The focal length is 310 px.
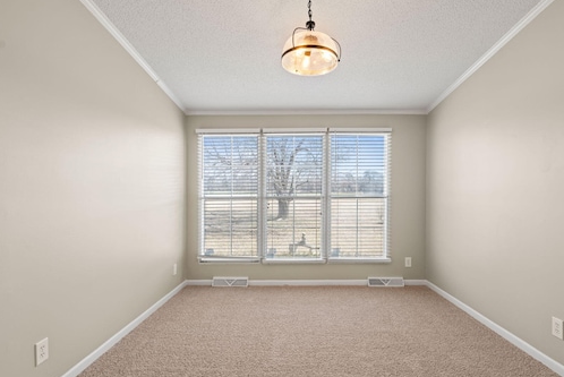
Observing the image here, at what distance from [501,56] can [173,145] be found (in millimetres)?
3600

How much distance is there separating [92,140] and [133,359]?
1.64 meters

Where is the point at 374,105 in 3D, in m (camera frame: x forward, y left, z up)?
(4.23, -1.28, 1.13)

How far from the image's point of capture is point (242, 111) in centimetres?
445

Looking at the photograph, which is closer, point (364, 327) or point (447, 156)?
point (364, 327)

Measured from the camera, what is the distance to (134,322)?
2863 mm

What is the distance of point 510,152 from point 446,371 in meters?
1.81

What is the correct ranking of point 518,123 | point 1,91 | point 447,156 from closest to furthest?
point 1,91, point 518,123, point 447,156

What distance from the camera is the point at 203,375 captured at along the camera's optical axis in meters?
2.04

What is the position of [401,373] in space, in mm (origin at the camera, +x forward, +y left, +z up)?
(2022, -815, -1258)

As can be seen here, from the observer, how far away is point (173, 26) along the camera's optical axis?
8.12 feet

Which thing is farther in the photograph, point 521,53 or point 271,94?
point 271,94

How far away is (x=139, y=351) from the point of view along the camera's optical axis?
2405 mm

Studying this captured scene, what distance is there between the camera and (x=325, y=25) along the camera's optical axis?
241 cm

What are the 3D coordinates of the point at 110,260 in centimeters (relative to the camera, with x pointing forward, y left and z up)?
(249, 137, -58)

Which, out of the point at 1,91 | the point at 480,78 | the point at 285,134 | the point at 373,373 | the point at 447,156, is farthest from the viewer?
the point at 285,134

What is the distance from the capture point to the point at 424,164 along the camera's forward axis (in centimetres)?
435

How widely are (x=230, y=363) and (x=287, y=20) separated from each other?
256cm

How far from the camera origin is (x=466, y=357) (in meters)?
2.22

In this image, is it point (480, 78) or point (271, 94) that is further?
point (271, 94)

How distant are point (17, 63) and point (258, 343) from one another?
2.42 meters

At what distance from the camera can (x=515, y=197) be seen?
2431 millimetres

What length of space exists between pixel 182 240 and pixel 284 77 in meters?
2.55
